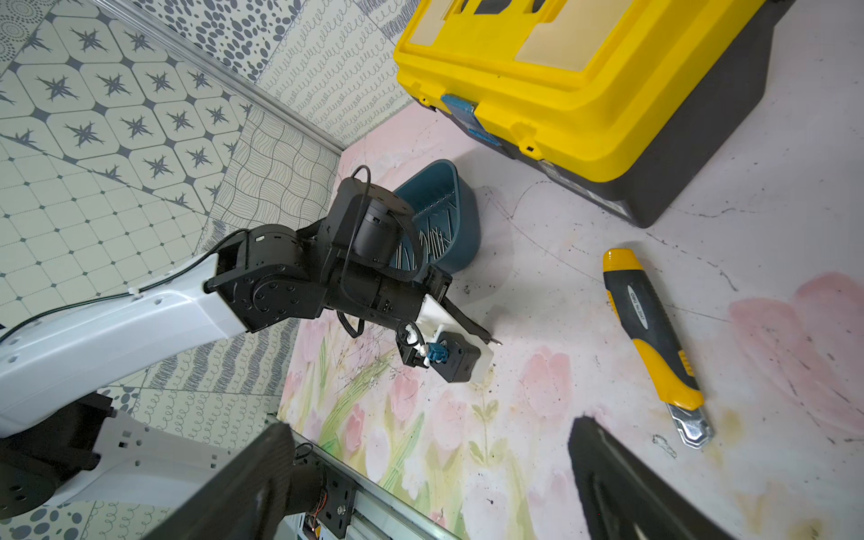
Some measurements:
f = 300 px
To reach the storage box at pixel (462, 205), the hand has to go right.
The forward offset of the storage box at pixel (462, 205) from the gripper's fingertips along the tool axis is 13 in.
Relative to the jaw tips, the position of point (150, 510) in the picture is lower.
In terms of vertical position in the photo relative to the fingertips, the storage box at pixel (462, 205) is further up.
